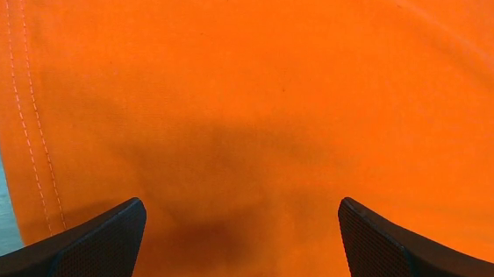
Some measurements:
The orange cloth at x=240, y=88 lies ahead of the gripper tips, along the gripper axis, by 0.067 metres.
